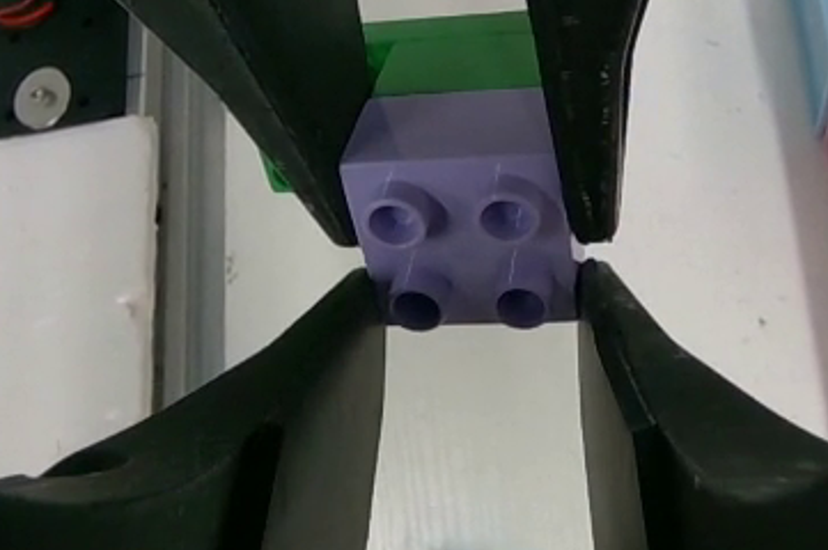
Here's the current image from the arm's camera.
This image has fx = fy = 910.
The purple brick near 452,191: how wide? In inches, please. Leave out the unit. 1.2
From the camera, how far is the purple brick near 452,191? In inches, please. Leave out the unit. 5.1
